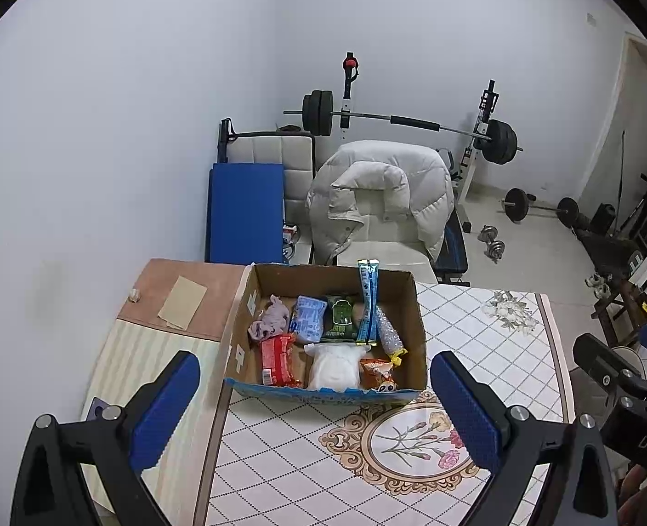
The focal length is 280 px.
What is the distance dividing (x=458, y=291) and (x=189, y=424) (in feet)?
2.323

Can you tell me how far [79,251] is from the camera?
1.473ft

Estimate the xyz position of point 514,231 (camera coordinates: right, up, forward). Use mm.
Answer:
(1639, 274, 1993)

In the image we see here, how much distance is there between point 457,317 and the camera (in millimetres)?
626

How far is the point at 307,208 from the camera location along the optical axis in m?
1.139

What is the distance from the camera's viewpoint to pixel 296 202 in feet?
4.012

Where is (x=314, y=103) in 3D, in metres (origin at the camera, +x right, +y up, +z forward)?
(-0.047, 1.006, 1.567)

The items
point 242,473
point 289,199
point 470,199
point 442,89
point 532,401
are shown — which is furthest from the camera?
point 470,199

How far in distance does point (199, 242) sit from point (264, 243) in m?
0.264

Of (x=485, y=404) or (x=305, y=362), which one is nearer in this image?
(x=485, y=404)

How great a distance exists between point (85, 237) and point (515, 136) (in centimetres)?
231.6

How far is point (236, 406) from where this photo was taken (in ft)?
1.587

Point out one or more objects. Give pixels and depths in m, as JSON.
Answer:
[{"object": "table", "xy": [293, 478], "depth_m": 0.394}]

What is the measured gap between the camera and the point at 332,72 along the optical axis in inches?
66.74

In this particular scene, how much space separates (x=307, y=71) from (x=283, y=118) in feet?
1.345

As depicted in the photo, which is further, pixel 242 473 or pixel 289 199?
pixel 289 199

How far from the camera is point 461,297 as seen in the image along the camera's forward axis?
0.666 m

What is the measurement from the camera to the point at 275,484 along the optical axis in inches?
15.10
